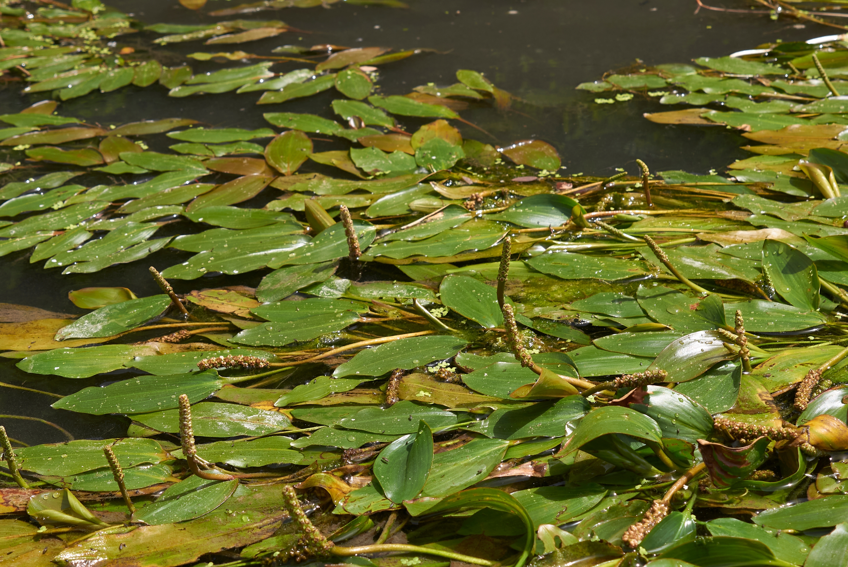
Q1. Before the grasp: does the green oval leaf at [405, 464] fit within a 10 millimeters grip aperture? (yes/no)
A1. no

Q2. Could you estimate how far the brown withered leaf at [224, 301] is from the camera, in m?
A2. 0.491

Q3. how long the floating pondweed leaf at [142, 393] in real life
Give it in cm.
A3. 9.9

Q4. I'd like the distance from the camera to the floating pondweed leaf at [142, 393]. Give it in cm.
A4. 42.2

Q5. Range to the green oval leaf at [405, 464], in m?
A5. 0.362

